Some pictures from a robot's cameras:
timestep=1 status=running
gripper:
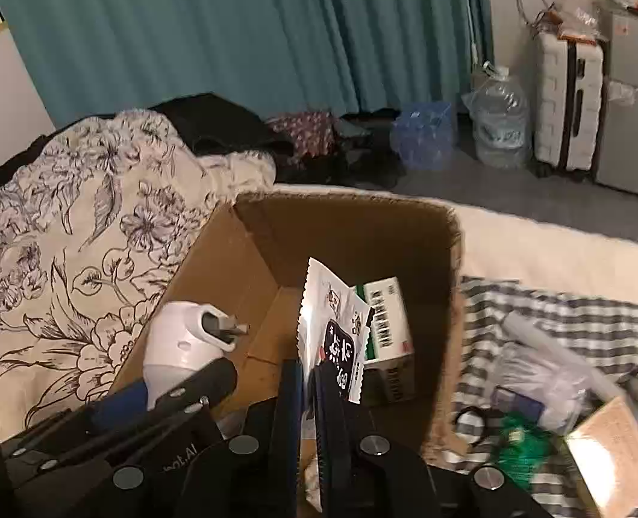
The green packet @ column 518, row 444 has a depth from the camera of 24.6 centimetres.
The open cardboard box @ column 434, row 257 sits 31.0 centimetres from the camera.
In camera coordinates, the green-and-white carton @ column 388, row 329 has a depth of 27.4 centimetres.
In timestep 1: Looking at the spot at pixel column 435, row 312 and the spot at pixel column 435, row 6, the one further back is the spot at pixel column 435, row 6.
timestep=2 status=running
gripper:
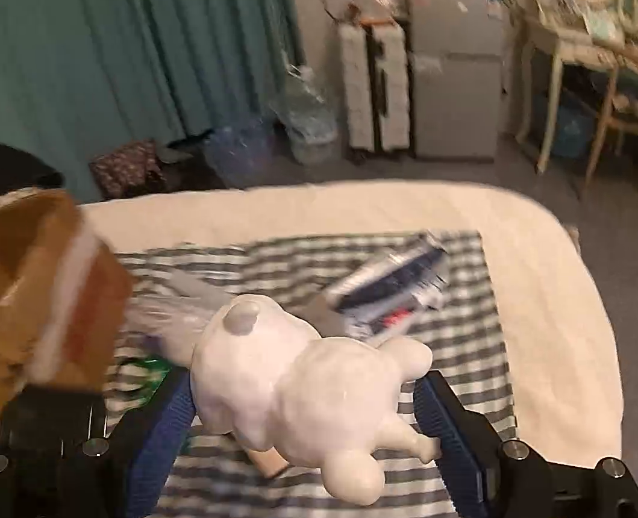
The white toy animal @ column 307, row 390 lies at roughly 10.0 centimetres from the camera.
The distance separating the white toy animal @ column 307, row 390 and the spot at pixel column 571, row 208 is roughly 162.0 centimetres.
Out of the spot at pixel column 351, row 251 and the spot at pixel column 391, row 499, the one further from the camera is the spot at pixel column 351, row 251.
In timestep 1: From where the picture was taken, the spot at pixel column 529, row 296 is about 34.0 centimetres away.
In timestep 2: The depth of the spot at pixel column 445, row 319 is 31.3 centimetres.
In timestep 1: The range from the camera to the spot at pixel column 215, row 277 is 34.6 centimetres.
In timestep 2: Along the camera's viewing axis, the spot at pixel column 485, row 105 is 139.2 centimetres out.
